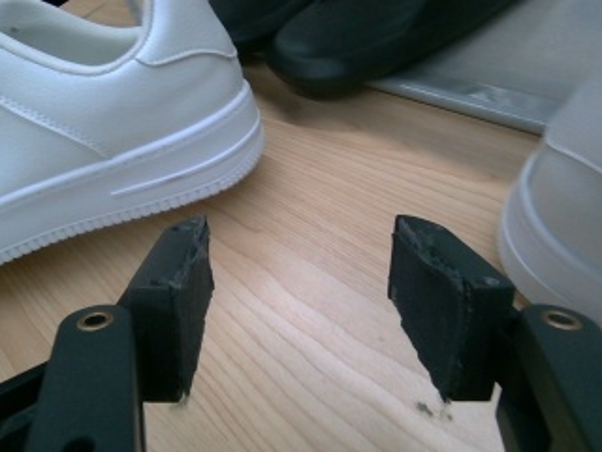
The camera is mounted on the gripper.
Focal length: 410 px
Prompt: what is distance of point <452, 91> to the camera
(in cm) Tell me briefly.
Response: The camera sees point <452, 91> at a depth of 25.6 centimeters.

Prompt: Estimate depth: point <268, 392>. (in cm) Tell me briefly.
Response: The z-distance from the camera to point <268, 392> is 17.6 centimeters.

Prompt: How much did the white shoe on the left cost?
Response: The photo can't tell us what the shoe cost.

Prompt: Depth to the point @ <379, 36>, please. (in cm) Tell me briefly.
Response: The camera depth at the point @ <379, 36> is 25.0 centimeters.

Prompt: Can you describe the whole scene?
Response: Two dark gripper fingers reach in from the bottom corners over a surface with a light wood grain. A white shoe with stitching and a thick sole sits on the left, and part of another pale object is at the right edge. Dark footwear lies at the back, next to a greyish panel.

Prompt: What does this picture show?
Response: It shows a close-up view past two black gripper fingers of shoes resting on a light wood-grain surface.

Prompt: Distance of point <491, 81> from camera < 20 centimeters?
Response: No

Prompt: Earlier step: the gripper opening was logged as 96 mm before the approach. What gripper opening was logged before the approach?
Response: The logged gripper opening was 96 mm.

